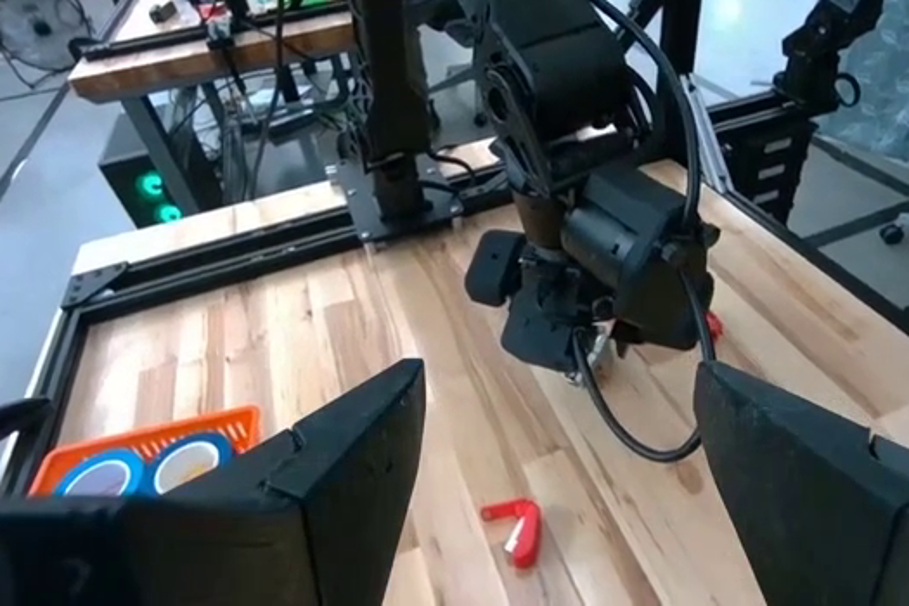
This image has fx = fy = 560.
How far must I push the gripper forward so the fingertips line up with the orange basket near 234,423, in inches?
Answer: 10.6 in
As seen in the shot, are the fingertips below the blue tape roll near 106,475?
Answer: no
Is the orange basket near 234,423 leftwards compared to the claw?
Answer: yes
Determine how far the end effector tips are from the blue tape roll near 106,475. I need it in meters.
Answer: 0.428 m
